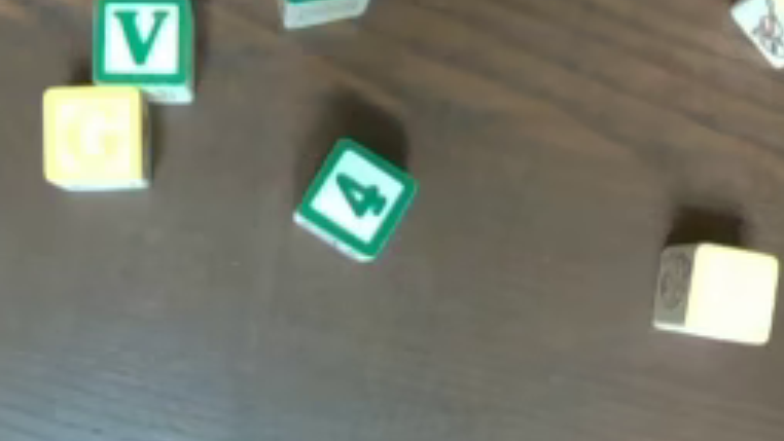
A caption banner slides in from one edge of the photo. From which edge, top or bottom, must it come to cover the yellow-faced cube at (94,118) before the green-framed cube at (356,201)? top
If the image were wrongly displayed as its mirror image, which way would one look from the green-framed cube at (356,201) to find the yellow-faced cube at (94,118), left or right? right
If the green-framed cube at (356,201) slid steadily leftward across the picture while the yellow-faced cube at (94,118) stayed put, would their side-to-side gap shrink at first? yes
